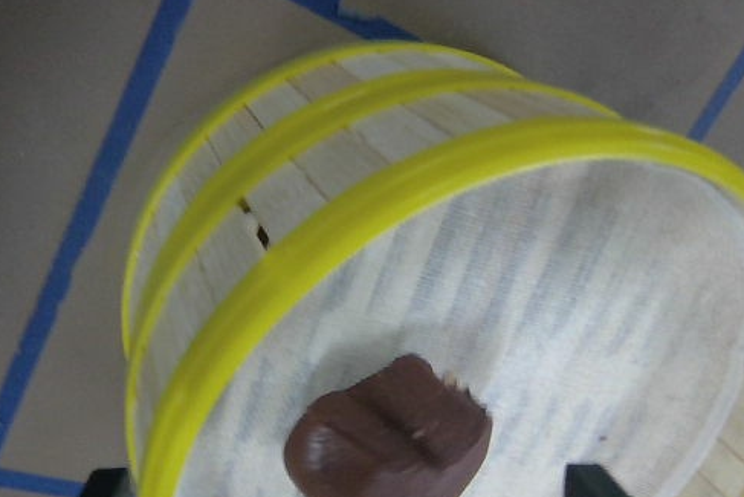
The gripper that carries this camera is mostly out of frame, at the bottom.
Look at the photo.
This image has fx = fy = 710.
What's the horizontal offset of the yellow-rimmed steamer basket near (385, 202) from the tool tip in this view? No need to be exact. 1 cm right
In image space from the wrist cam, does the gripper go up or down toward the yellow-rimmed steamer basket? up
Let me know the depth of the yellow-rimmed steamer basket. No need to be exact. 17 cm
